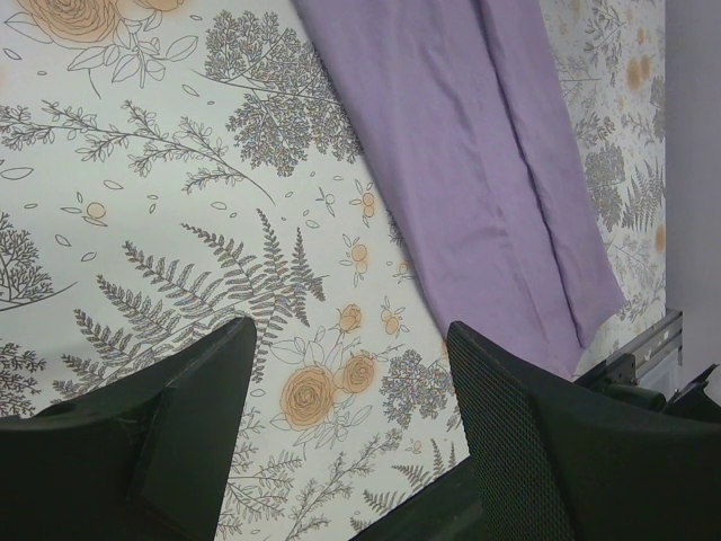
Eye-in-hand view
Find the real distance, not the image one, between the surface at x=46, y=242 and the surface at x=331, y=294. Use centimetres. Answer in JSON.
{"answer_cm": 15.5}
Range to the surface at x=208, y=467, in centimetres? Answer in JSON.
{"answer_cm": 10.6}
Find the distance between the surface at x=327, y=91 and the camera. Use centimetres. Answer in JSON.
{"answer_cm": 27.3}
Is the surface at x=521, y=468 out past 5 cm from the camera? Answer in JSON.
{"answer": true}
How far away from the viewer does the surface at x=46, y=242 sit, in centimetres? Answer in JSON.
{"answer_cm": 19.0}
